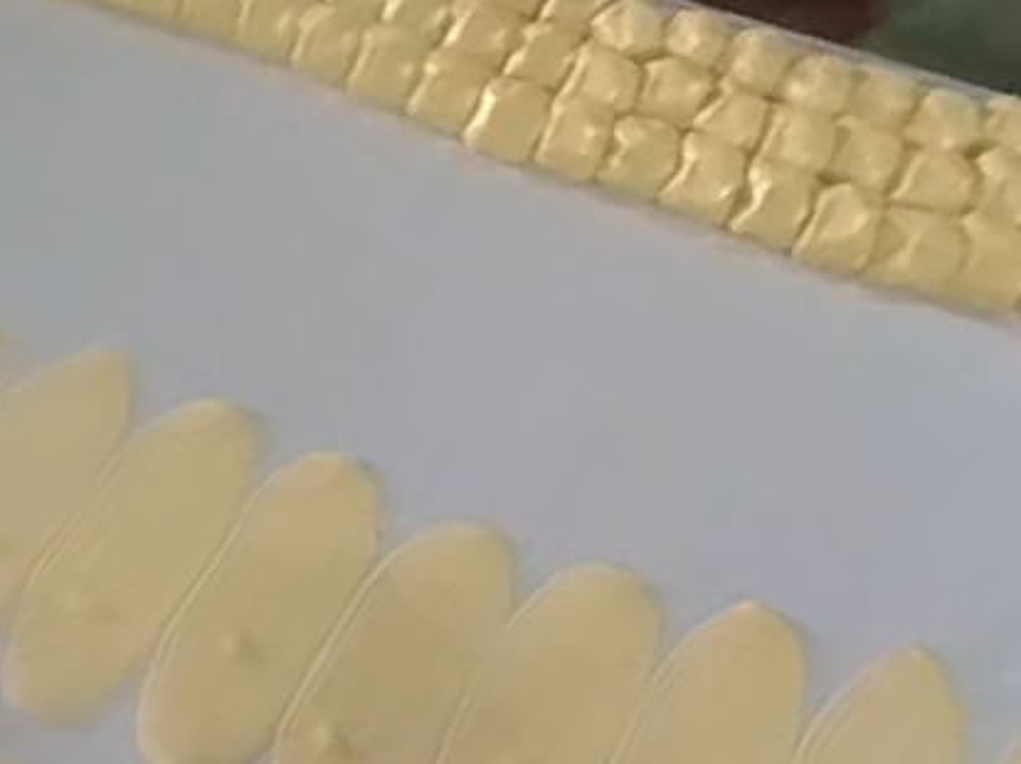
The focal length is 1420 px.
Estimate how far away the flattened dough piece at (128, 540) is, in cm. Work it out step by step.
Opposite edges: (235, 405), (30, 714)
True size ~ 19.1 cm
Size in the image = sqrt((235 - 30)**2 + (714 - 405)**2) = 371 px
Depth = focal length * true size / size in the image = 1420 * 19.1 / 371 = 73.1 cm
